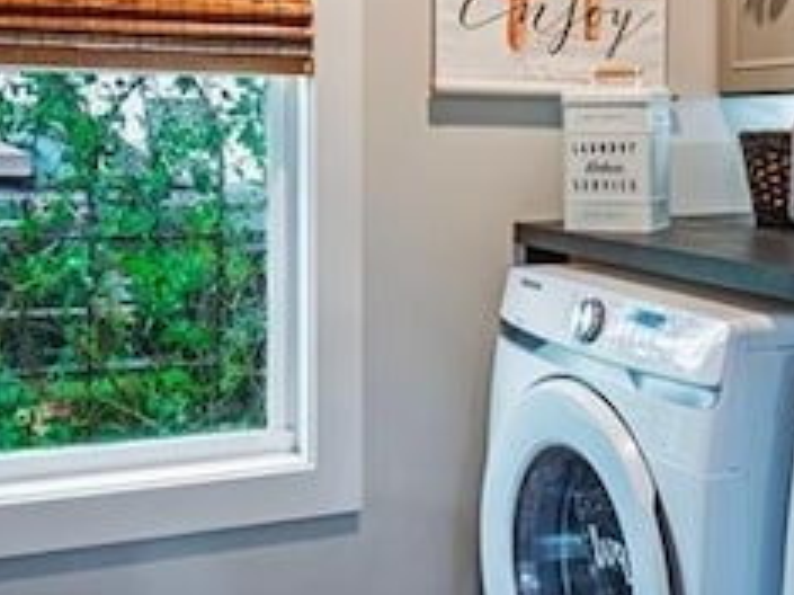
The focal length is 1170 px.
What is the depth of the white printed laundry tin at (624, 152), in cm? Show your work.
Edges: (615, 89), (615, 233)
True span ≈ 26.6 cm
Span in pixels = 233 − 89 = 144 px
Distance from the camera = focal length × true span / span in pixels = 1170 × 26.6 / 144 = 216.1 cm
